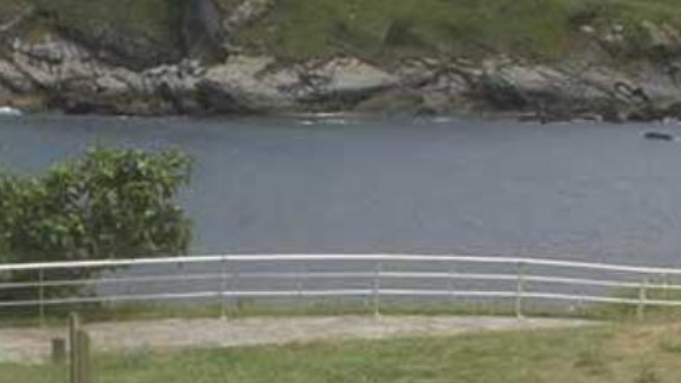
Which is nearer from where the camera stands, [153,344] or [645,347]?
[645,347]

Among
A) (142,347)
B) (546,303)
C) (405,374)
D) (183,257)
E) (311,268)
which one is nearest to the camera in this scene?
(405,374)

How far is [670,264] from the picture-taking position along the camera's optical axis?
173 feet

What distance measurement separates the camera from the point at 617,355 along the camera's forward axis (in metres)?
15.8

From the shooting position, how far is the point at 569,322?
71.7ft

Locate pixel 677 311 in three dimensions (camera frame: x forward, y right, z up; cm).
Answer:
(2459, 481, -171)

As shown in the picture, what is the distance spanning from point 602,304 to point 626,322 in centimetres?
576

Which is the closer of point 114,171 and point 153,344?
point 153,344

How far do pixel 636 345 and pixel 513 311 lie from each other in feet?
27.4

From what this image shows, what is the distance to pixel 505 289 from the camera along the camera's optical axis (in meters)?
39.0

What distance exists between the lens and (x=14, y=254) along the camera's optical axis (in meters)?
23.6

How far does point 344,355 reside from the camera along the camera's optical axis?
16714mm

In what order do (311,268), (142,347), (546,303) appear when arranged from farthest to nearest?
(311,268)
(546,303)
(142,347)

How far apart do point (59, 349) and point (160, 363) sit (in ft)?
15.6

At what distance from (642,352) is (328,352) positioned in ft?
10.4

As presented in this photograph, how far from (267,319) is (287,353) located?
4792 mm

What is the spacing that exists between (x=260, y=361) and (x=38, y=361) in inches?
99.2

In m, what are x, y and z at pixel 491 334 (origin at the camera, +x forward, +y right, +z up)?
(18.15, 1.59, -1.52)

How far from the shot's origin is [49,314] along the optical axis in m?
21.7

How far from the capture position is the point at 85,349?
9258mm

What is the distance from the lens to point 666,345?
53.0 feet

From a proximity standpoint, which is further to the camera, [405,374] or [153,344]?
[153,344]

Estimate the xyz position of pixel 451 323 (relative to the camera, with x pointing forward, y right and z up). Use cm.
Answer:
(2174, 141, -168)
